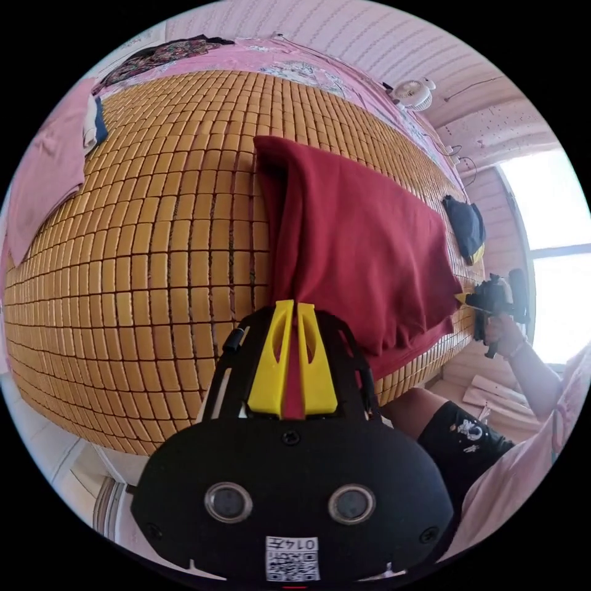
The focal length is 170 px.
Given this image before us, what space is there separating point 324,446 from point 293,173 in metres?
0.230

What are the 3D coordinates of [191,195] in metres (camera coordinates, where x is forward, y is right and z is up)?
(0.169, -0.134, 0.134)

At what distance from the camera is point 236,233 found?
0.190 m

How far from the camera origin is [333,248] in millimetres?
200

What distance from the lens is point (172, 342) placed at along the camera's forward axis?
6.40 inches

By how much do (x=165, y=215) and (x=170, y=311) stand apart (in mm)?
117

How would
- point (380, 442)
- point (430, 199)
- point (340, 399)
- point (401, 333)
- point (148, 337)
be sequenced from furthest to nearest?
1. point (430, 199)
2. point (401, 333)
3. point (148, 337)
4. point (340, 399)
5. point (380, 442)

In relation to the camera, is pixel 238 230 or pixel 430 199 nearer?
pixel 238 230

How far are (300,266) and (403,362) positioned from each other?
0.282 metres

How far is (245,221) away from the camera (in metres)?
0.194

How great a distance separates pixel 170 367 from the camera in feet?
0.522

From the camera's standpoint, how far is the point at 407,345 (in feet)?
0.957

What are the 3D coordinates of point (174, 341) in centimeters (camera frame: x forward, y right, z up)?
(16.3, -13.8, -4.4)

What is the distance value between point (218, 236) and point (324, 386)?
19.0 centimetres

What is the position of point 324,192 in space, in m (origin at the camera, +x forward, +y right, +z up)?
(0.185, 0.033, 0.132)

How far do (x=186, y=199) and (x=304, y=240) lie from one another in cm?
16.0

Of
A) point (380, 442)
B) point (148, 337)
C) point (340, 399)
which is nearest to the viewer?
point (380, 442)

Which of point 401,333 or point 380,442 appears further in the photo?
point 401,333

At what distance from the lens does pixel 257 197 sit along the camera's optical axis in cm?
20.1

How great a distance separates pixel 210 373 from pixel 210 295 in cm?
9.1

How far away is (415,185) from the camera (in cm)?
37.0

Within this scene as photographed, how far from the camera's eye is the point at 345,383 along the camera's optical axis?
0.069 m
